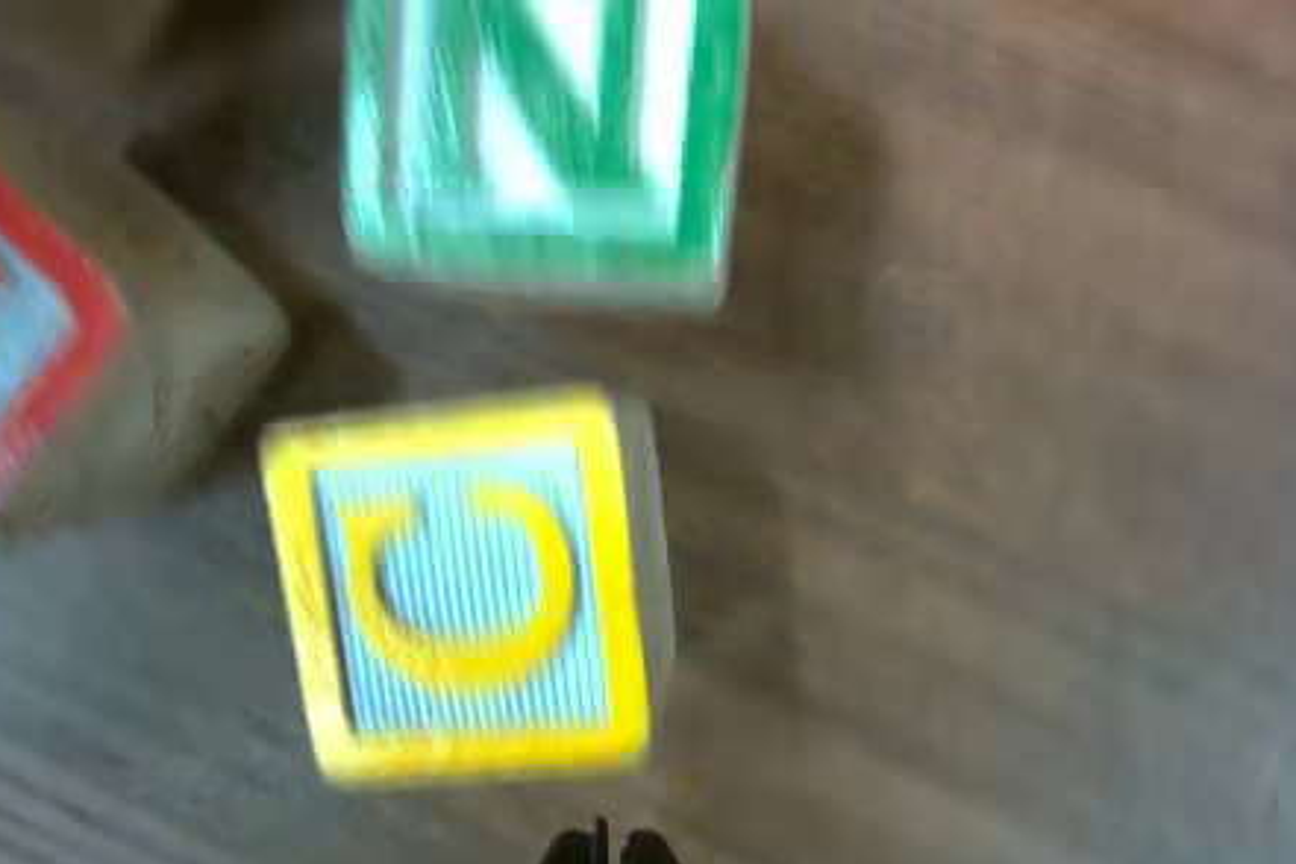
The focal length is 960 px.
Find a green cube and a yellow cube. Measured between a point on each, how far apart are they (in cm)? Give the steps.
Green cube: pixel (545, 113), depth ~ 7.0 cm
Yellow cube: pixel (465, 512), depth ~ 7.9 cm
Offset across the image ~ 3.0 cm
Depth offset = 7.9 - 7.0 = 0.9 cm
Straight-line distance = sqrt(offset across the image**2 + depth offset**2) = sqrt(3.0**2 + 0.9**2) = 3.1 cm
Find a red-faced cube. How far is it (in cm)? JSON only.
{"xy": [4, 324], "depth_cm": 7.9}
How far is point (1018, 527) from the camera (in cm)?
10.0
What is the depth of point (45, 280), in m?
0.078
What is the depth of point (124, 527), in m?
0.113
